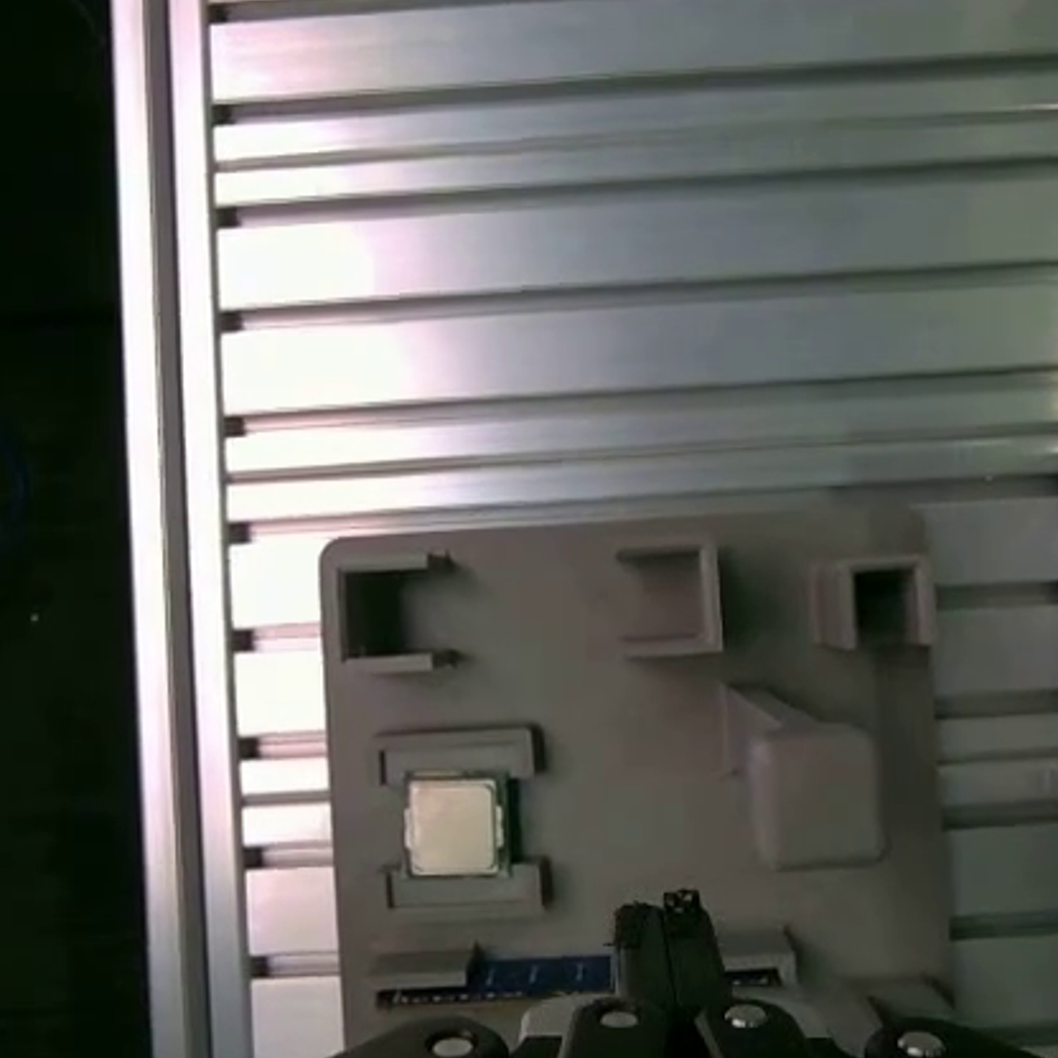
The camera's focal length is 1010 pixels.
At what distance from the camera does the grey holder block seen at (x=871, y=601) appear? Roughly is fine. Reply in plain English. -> The distance between the lens and the grey holder block seen at (x=871, y=601) is 35cm.
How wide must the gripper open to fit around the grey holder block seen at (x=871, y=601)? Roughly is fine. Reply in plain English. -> Measured across, the grey holder block seen at (x=871, y=601) comes to 4cm.
